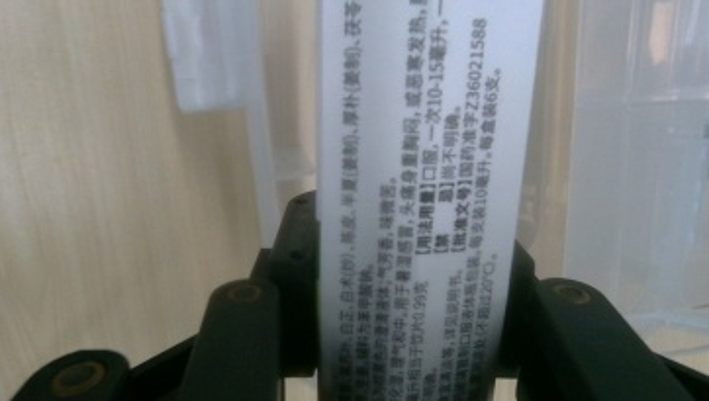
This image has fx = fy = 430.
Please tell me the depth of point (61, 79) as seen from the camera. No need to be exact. 23 cm.
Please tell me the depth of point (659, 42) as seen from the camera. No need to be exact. 29 cm.
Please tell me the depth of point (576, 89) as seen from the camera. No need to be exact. 29 cm.
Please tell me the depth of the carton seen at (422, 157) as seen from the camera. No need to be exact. 6 cm.
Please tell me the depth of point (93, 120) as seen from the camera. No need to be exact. 24 cm.
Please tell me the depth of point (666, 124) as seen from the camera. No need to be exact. 31 cm.
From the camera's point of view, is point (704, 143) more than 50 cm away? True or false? False.
